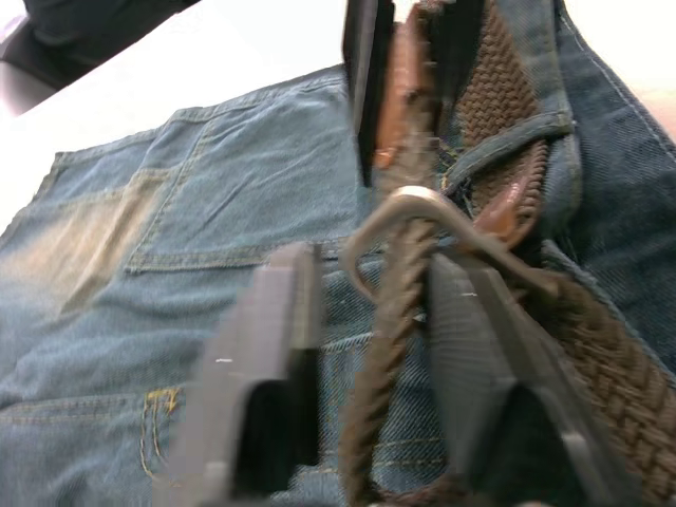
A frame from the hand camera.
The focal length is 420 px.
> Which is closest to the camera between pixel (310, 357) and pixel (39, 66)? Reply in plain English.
The closer one is pixel (310, 357).
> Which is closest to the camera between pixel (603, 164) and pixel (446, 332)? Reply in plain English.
The closer one is pixel (446, 332).
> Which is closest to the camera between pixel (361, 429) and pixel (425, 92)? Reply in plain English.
The closer one is pixel (361, 429).
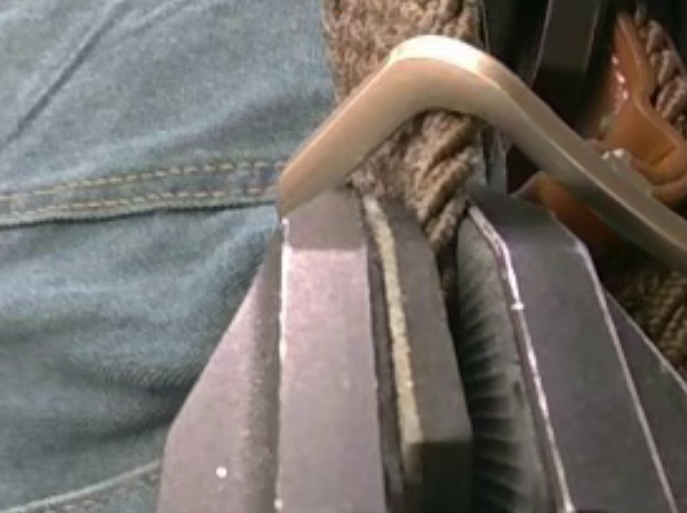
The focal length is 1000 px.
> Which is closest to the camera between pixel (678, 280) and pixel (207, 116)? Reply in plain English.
The closer one is pixel (678, 280).
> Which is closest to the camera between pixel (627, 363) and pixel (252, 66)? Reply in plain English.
The closer one is pixel (627, 363).
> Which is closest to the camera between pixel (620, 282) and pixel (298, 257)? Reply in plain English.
The closer one is pixel (298, 257).
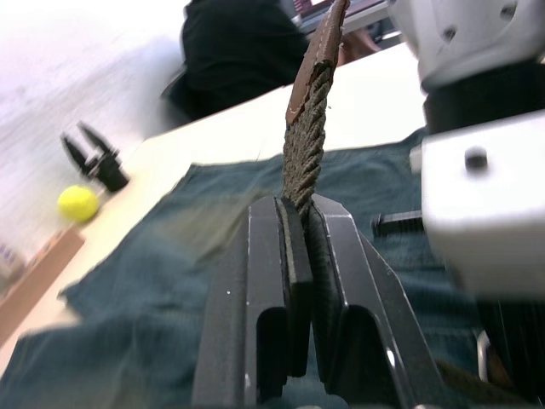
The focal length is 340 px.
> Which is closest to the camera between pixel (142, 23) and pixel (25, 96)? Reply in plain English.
The closer one is pixel (25, 96).
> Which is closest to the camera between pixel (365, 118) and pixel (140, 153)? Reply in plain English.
The closer one is pixel (365, 118).
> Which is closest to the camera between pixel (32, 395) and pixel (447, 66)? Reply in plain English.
The closer one is pixel (447, 66).
